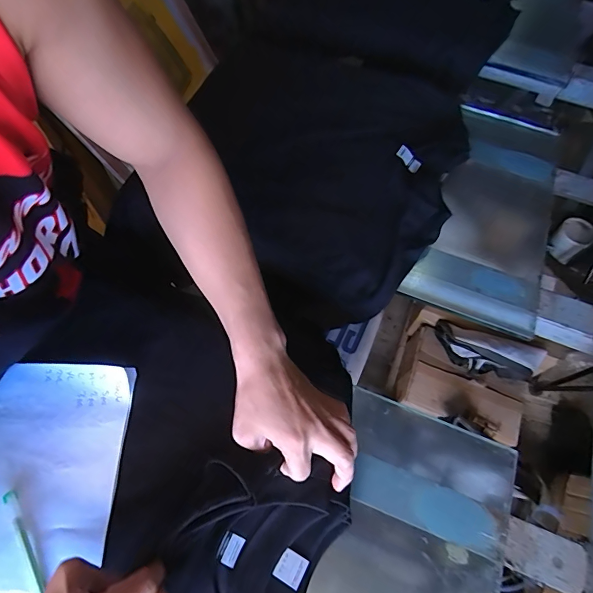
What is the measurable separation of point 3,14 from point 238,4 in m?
1.772

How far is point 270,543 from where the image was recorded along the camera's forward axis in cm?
39.1

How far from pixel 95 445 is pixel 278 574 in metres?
0.226

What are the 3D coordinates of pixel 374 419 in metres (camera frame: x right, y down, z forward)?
(0.091, 0.145, 0.470)

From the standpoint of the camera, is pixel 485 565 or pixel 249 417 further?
pixel 485 565

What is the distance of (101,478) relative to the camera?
1.348 feet

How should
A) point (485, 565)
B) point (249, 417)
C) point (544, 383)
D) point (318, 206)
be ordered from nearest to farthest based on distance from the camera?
point (249, 417), point (485, 565), point (318, 206), point (544, 383)

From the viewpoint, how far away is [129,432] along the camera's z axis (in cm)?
43.0

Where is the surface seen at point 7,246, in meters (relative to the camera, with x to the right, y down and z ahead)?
(-0.210, -0.036, 0.290)

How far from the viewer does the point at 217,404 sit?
0.442 meters

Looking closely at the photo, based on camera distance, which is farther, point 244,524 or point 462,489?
point 462,489

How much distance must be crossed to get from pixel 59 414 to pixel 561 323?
63.8 centimetres

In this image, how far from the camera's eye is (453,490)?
0.443 m

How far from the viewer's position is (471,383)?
1.092 m

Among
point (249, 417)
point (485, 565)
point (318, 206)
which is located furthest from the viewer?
point (318, 206)

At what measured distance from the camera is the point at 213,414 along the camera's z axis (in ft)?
1.434

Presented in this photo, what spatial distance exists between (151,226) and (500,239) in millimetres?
919

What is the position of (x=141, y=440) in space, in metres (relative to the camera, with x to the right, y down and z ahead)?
(-0.167, 0.154, 0.428)

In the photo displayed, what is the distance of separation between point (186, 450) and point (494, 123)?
708 millimetres

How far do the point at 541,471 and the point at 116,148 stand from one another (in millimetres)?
1397

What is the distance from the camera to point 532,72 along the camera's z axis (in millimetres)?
776

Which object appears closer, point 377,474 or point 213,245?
point 213,245

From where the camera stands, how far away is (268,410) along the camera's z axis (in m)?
0.365
